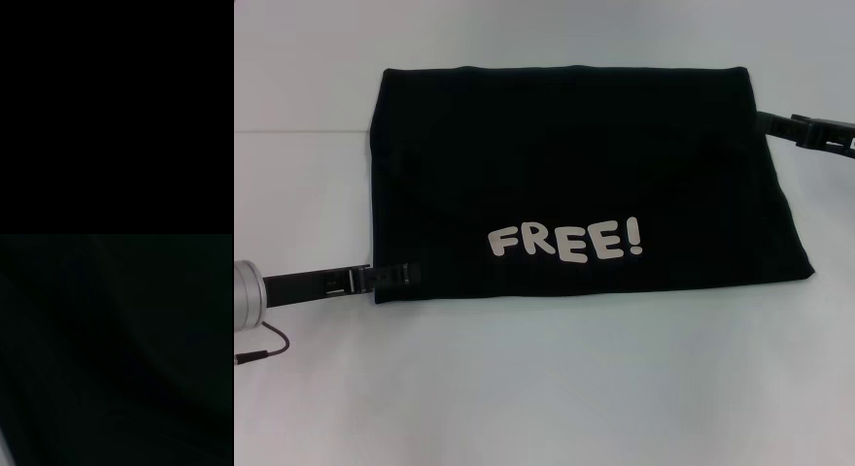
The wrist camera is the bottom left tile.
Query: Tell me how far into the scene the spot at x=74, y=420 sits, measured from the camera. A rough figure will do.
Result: 26 cm
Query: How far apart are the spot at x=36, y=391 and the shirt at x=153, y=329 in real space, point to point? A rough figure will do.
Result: 11 cm
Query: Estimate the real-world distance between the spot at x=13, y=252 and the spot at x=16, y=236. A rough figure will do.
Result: 1 cm
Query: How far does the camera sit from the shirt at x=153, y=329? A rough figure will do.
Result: 34 cm
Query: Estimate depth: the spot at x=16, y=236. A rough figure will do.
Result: 30 cm
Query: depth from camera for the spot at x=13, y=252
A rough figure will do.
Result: 30 cm
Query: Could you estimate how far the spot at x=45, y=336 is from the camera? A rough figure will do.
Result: 28 cm
